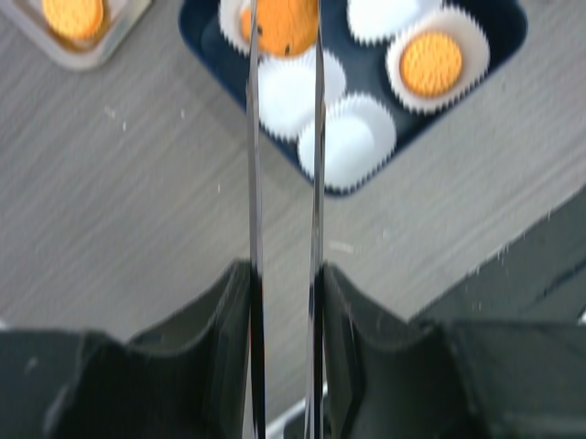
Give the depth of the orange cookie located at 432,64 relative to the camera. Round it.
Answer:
0.29 meters
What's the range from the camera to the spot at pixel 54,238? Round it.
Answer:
0.35 meters
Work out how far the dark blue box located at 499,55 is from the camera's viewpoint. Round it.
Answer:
0.26 meters
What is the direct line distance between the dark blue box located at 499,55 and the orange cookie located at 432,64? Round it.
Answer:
0.05 meters
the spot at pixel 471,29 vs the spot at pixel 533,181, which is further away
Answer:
the spot at pixel 533,181
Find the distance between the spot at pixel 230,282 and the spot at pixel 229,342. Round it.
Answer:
0.04 meters
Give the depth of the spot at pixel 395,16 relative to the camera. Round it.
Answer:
0.28 meters
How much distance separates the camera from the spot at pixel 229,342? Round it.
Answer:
0.07 meters
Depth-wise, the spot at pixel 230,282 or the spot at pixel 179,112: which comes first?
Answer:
the spot at pixel 230,282
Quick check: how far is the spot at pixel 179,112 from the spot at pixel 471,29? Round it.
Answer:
0.25 meters
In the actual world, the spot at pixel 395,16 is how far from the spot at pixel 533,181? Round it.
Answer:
0.19 meters
